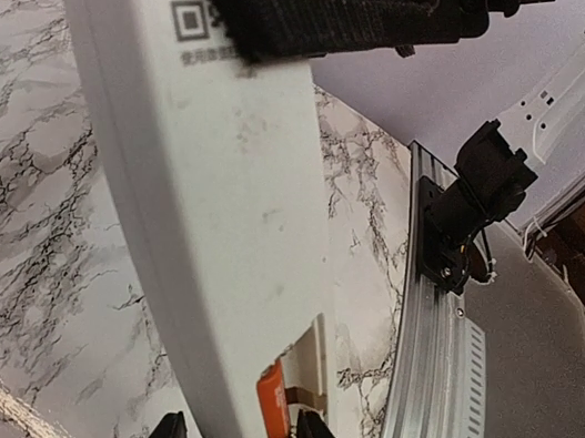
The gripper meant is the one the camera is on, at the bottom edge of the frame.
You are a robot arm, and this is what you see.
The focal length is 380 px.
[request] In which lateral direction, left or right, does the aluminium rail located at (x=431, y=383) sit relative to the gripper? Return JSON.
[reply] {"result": "right"}
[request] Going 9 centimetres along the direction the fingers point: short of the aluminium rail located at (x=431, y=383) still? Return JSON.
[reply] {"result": true}
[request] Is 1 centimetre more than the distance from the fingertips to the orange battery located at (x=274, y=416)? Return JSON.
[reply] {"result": false}
